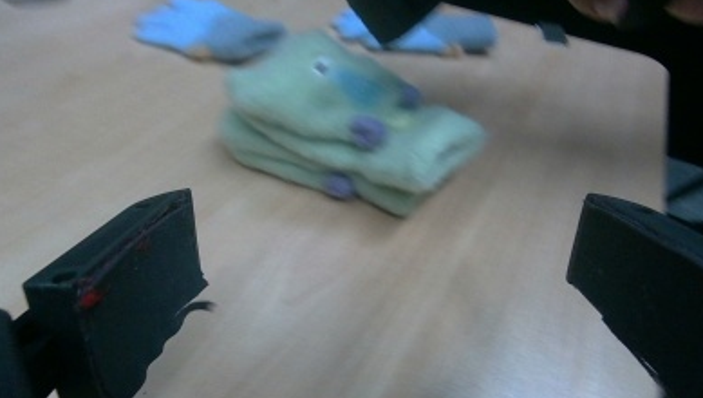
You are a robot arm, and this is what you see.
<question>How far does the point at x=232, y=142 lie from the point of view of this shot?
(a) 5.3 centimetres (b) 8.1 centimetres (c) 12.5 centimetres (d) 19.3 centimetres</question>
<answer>(d)</answer>
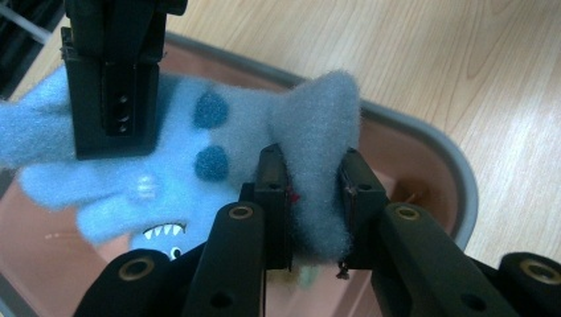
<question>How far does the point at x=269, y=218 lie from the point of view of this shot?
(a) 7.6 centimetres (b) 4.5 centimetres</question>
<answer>(a)</answer>
